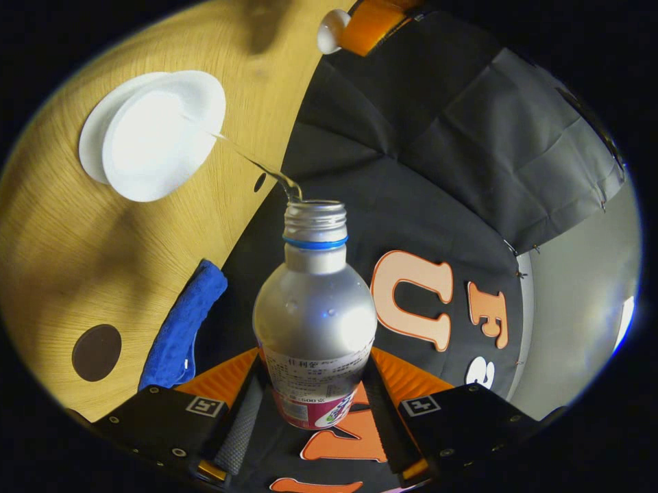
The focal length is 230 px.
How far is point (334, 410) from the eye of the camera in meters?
0.100

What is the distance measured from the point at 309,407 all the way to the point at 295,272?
0.092 metres

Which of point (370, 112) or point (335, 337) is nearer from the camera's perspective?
point (335, 337)

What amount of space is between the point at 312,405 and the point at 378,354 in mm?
51

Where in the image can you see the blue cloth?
(183, 326)

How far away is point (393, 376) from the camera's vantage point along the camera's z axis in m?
0.087

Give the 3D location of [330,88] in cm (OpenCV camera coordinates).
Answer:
(1.8, -61.1, 56.6)

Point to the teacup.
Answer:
(162,135)

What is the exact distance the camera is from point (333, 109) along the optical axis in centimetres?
57.6

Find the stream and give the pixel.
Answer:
(255, 166)

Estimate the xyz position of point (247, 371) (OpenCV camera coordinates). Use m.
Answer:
(-0.041, 0.073, 0.090)

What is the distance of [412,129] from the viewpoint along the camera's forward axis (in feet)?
1.983

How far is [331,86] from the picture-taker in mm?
564

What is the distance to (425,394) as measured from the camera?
0.223ft

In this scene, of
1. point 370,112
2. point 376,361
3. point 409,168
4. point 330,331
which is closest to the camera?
point 330,331

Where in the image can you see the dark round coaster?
(96,352)

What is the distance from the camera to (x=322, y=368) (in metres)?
0.078

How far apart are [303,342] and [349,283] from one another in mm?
32

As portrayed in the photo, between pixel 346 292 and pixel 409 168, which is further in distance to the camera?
pixel 409 168

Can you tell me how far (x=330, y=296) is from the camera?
0.262 feet

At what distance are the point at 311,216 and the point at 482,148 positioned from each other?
3.063ft
